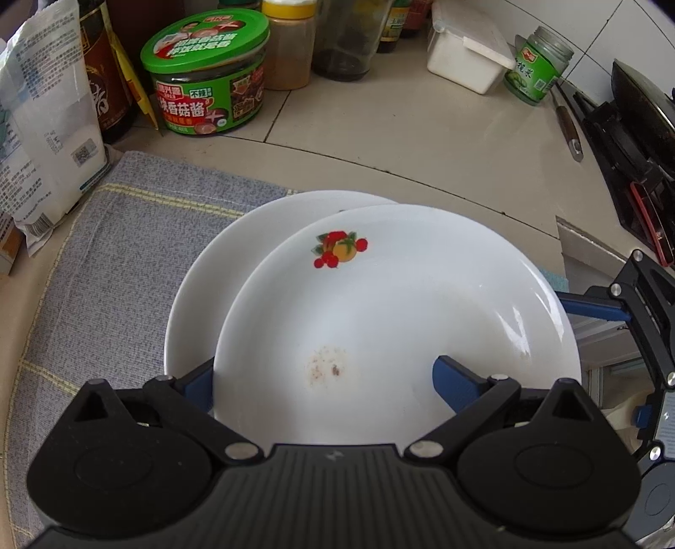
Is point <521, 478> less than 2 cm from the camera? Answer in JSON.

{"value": false}

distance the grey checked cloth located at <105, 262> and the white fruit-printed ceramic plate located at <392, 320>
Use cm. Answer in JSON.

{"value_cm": 18.9}

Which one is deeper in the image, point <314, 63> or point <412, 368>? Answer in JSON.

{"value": "point <314, 63>"}

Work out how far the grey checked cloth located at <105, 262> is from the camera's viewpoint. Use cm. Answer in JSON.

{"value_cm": 17.3}

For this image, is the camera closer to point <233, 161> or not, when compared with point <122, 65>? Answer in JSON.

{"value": false}

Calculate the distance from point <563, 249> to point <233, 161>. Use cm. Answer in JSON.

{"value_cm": 37.9}

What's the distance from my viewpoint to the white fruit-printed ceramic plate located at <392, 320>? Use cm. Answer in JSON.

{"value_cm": 15.6}

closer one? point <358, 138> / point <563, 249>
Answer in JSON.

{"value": "point <358, 138>"}

